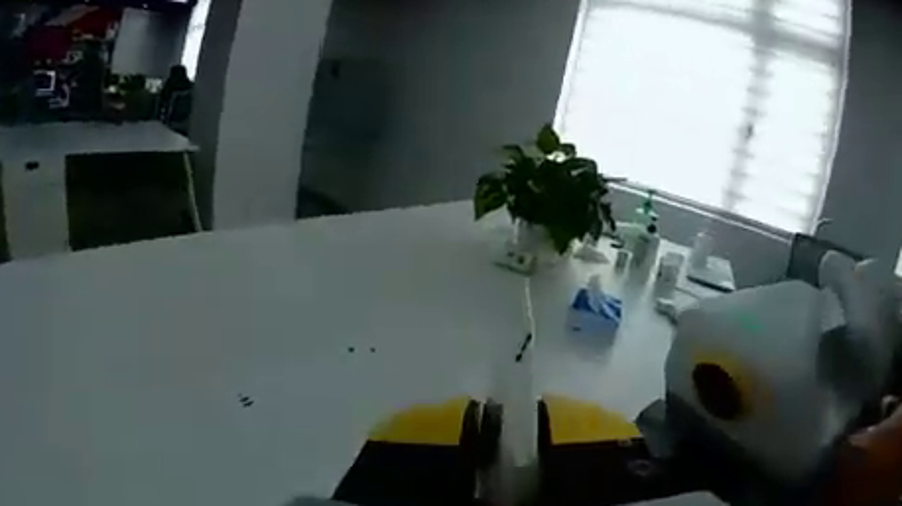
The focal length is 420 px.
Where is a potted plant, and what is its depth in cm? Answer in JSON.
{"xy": [554, 193], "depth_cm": 104.7}
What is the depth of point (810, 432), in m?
0.086
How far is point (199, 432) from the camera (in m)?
0.328
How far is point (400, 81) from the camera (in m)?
3.024
